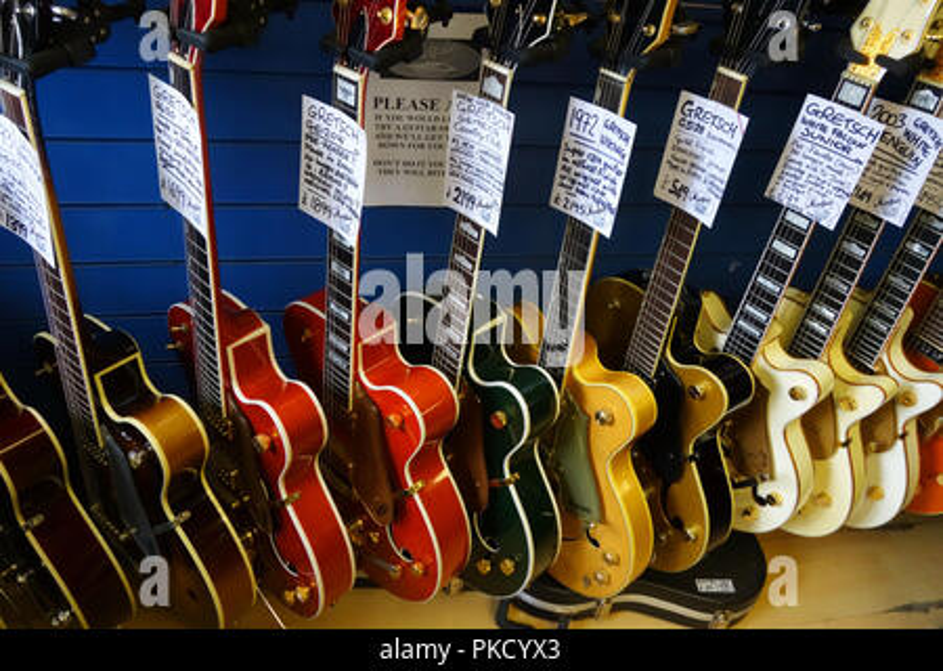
Length of the guitar neck near (202, 267)? Tell me briefly. Answer: From one end to the other, the guitar neck near (202, 267) is roughly 1.6 ft.
The price tag near (179, 154) length? Tell me briefly. Answer: From one end to the other, the price tag near (179, 154) is roughly 0.6 ft.
Let me know the depth of the guitar neck near (202, 267). Tell me briefly. Answer: The guitar neck near (202, 267) sits 5.6 ft from the camera.
